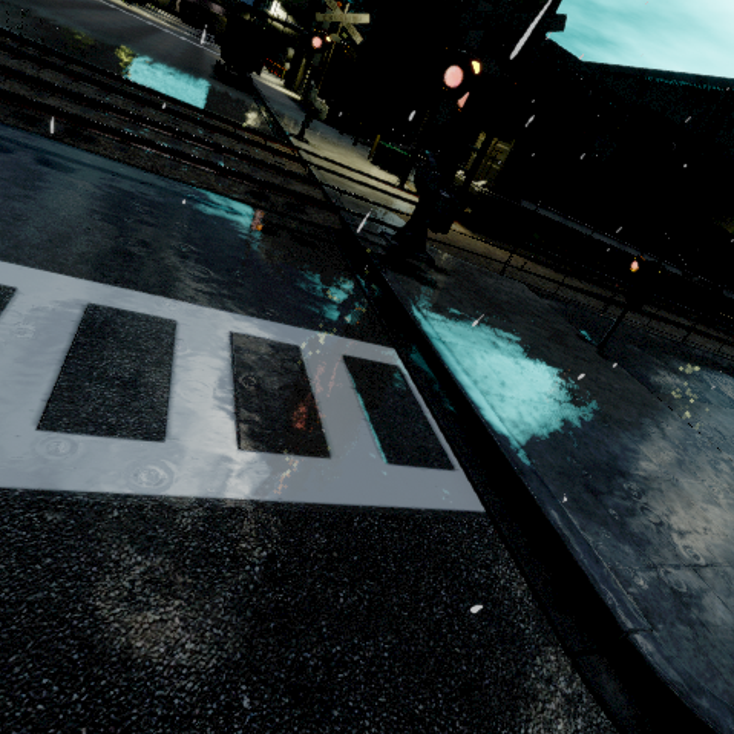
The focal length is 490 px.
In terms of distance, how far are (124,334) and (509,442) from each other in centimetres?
413

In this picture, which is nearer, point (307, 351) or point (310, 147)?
point (307, 351)

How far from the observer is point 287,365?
553cm

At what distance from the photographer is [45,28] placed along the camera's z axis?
18.2 m

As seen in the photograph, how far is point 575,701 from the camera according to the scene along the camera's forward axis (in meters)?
3.51

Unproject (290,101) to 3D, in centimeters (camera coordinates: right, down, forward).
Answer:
(-531, -1852, 3282)

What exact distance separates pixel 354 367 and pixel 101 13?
42.5 metres

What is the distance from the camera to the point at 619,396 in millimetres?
8436

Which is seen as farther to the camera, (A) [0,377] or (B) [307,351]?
(B) [307,351]

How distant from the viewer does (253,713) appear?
2728 mm

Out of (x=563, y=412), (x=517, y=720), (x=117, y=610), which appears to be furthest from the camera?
(x=563, y=412)

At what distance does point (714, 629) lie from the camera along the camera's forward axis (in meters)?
4.28

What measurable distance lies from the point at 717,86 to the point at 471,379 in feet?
154

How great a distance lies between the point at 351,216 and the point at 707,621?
32.0 feet

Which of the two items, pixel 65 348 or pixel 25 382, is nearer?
pixel 25 382

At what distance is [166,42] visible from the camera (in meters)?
35.8

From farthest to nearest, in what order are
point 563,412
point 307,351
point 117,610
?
point 563,412 > point 307,351 > point 117,610

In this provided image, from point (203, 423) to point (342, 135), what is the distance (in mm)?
27321

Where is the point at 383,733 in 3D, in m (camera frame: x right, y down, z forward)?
(0.10, 1.98, 2.89)

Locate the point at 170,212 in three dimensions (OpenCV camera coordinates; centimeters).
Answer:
(-316, -253, 790)

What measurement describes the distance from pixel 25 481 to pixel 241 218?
6.76 m

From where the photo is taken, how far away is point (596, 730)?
3400 millimetres

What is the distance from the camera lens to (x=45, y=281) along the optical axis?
5.04m
